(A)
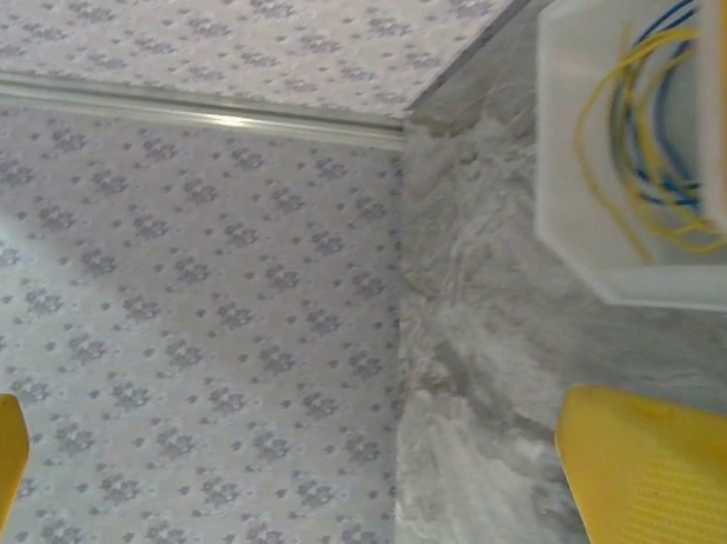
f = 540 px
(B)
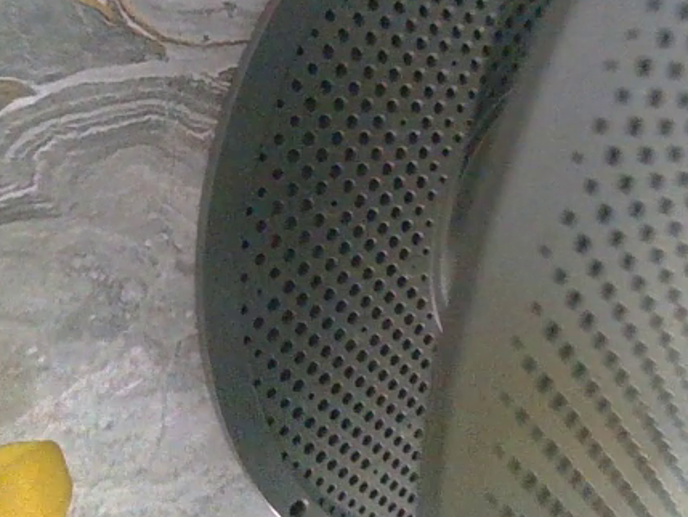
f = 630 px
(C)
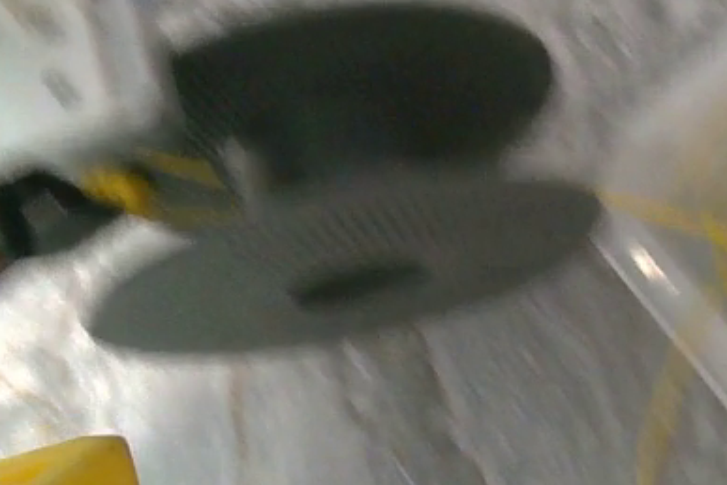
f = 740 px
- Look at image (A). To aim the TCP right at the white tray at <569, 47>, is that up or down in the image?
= up
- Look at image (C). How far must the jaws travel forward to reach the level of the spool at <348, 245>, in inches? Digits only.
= 5.1
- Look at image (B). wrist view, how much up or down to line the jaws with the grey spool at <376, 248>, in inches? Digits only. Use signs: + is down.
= -0.4
